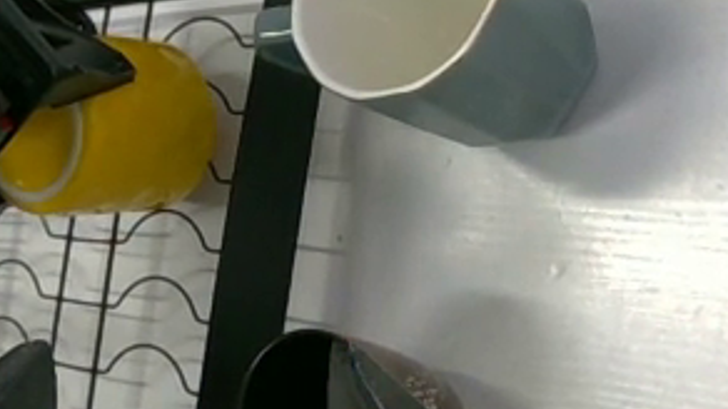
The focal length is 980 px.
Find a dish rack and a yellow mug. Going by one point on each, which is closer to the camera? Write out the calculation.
Dish rack: at (155, 307), depth ≈ 52.2 cm
Yellow mug: at (120, 150), depth ≈ 45.1 cm
Depths: 45.1 < 52.2
Closer: yellow mug
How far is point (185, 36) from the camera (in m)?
0.55
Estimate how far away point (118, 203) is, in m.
0.48
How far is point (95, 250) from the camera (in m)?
0.56
